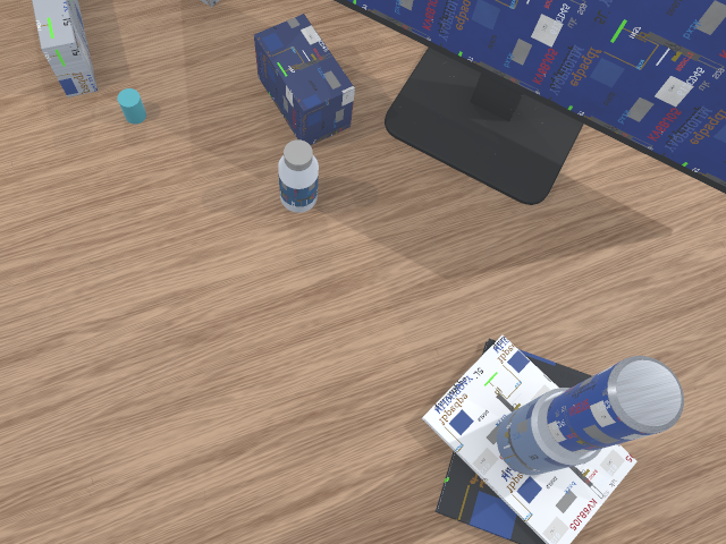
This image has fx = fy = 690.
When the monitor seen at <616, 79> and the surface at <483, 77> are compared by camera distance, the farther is the surface at <483, 77>.
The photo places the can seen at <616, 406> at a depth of forty-six centimetres.
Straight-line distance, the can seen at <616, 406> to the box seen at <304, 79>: forty-nine centimetres.
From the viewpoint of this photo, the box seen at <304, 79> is seventy-seven centimetres away.
